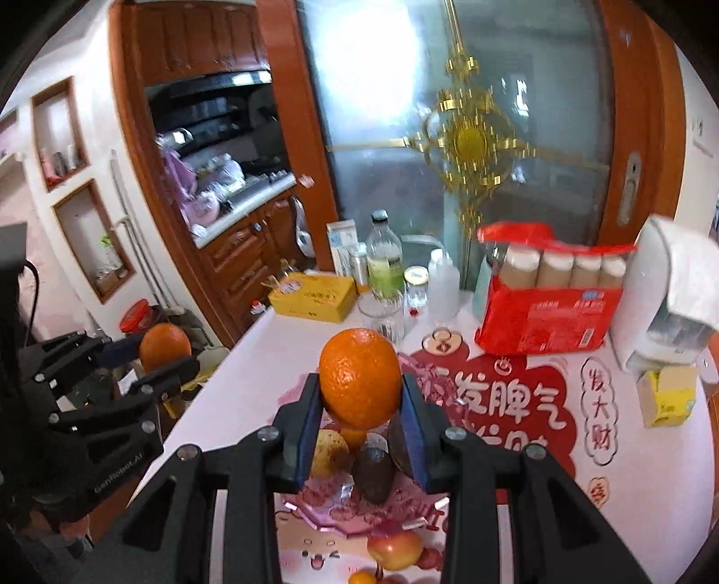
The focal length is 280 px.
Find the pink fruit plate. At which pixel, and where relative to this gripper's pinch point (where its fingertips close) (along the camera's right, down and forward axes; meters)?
(323, 516), offset (-0.045, 0.206, 0.123)

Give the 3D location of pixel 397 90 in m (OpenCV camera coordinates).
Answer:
(0.071, -0.424, 0.406)

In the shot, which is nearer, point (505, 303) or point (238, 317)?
point (505, 303)

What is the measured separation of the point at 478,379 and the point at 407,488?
0.733 feet

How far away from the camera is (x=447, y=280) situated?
49.2cm

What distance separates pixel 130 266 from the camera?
1119 mm

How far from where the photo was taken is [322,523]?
241 mm

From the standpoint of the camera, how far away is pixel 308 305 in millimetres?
588

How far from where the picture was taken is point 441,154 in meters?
0.46

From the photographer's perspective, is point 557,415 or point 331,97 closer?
point 557,415

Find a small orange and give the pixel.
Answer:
(362, 577)

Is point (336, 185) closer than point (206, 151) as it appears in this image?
Yes

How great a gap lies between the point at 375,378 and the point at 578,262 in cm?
42.0

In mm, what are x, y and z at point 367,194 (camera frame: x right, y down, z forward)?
(16, -262, 587)

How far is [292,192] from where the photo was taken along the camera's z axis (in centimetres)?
173.2

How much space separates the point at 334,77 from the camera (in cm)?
41.3

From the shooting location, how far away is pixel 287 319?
0.62 metres

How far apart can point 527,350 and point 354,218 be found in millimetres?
481

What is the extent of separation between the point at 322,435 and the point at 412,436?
27.6 cm
